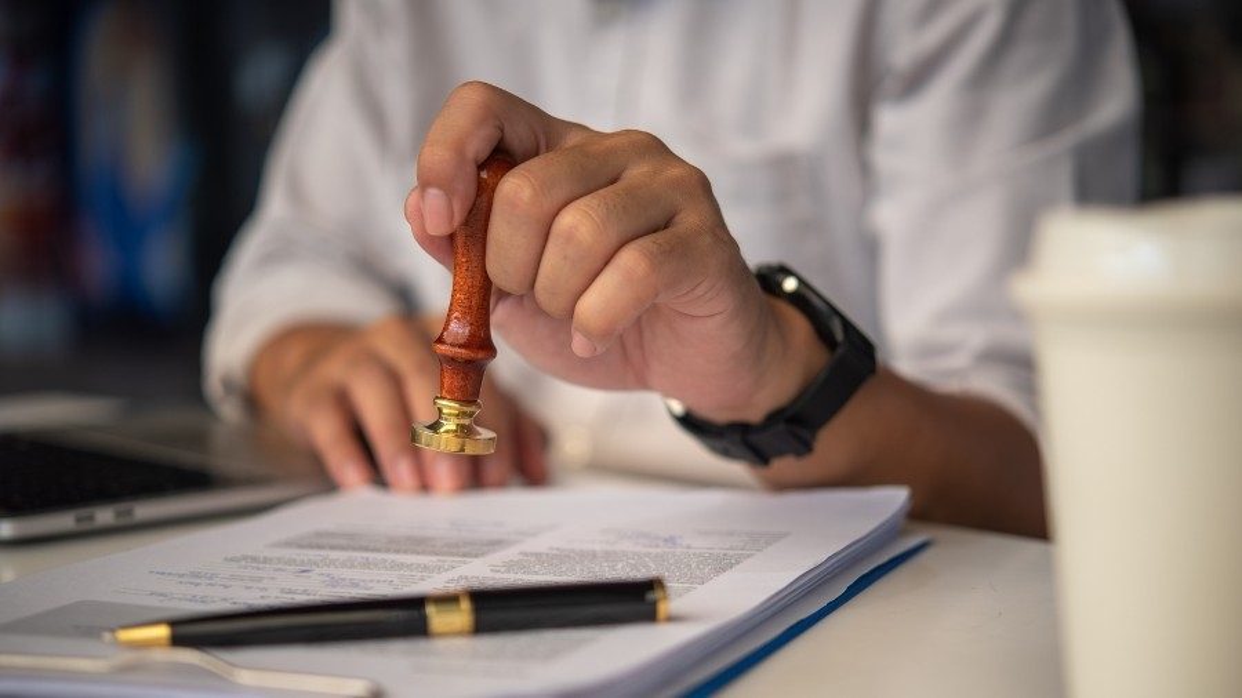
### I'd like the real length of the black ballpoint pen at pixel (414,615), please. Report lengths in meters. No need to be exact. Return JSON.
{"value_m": 0.13}

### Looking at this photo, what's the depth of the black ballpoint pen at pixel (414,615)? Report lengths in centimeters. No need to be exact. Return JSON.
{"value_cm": 43}

